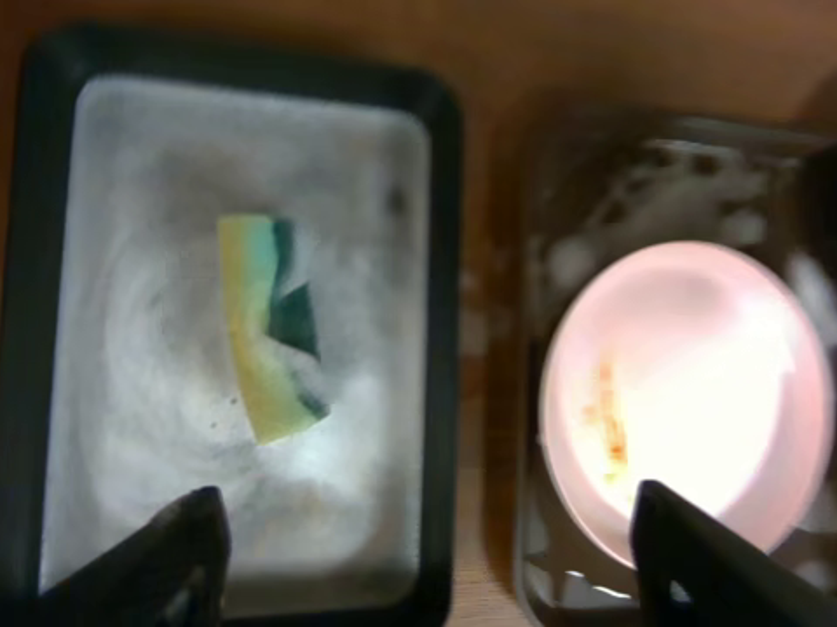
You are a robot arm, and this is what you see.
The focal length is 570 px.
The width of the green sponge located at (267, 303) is 0.04 meters.
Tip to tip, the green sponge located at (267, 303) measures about 0.09 meters.
